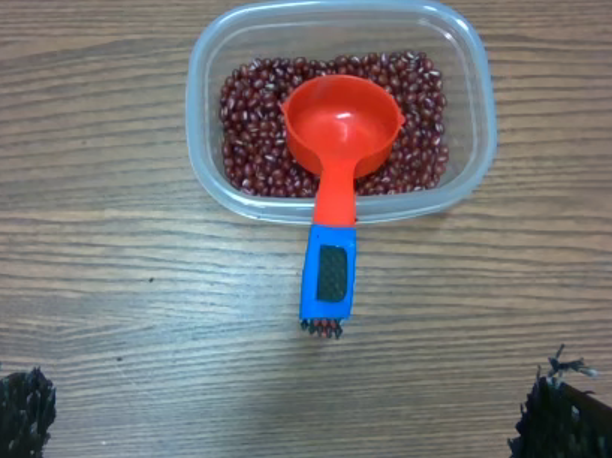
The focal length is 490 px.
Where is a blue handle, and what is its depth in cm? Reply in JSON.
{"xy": [328, 267], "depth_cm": 21.8}
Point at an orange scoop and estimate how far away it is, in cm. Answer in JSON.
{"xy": [341, 111], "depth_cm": 29.4}
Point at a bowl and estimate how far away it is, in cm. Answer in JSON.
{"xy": [317, 29], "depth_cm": 27.1}
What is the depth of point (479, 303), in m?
0.307
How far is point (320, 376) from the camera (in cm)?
29.7
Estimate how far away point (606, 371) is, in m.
0.303
